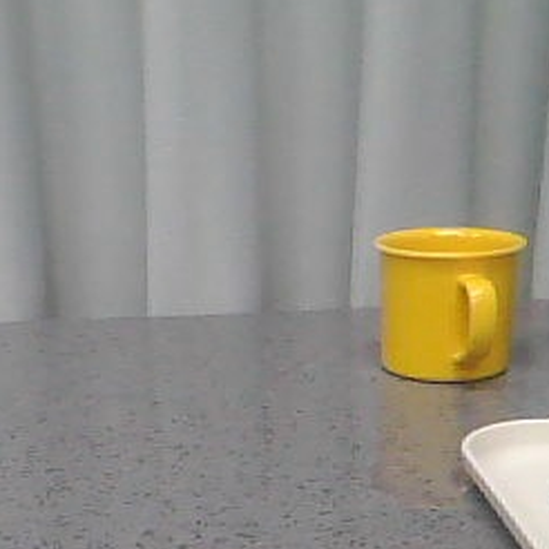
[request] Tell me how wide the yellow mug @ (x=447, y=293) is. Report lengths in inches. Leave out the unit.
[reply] 2.5
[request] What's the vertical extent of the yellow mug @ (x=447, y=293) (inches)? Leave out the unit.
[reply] 2.6
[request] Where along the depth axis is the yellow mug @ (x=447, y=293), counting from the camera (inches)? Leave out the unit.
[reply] 21.1
